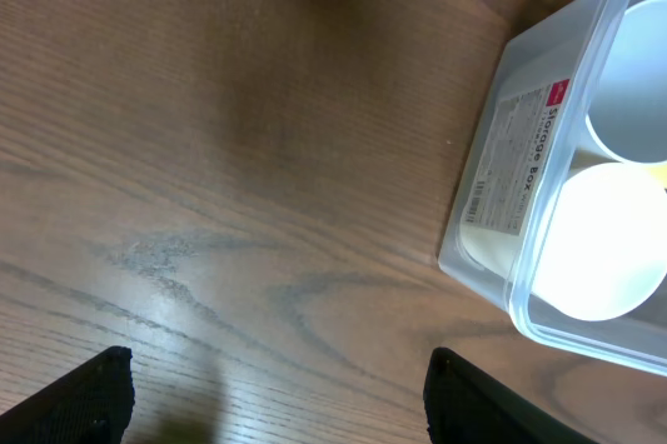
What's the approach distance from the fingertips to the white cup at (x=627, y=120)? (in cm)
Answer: 15.4 centimetres along the approach axis.
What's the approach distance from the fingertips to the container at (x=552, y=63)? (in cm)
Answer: 16.0 centimetres along the approach axis.
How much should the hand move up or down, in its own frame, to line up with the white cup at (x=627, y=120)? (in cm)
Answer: The gripper should go 2.8 centimetres up.
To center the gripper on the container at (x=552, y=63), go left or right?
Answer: Right, as far as I can tell.
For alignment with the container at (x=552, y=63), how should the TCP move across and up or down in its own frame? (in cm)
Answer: You'd move 14.6 centimetres right and 5.7 centimetres up.
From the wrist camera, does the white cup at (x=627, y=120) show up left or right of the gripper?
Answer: Pretty sure it's right.
